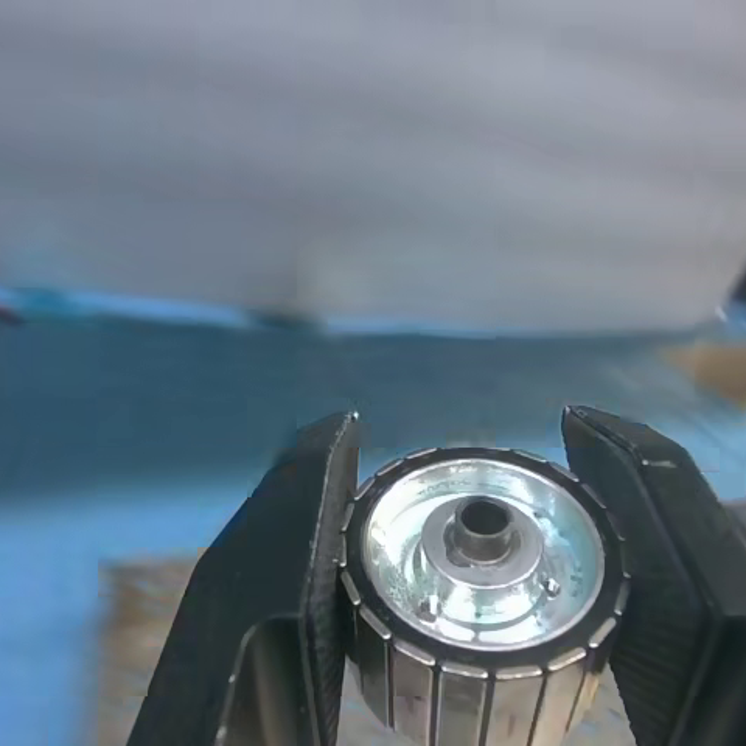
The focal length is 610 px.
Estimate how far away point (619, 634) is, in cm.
7.4
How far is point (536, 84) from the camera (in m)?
0.521
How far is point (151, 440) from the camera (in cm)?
37.7
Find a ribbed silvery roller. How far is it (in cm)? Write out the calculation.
Pixel: (484, 578)
Edge pixels: (342, 596), (627, 596)
Apparent span = 627 − 342 = 285 px
Actual span ≈ 3.2 cm
Distance = focal length × actual span ÷ apparent span = 610 × 3.2 ÷ 285 = 6.8 cm
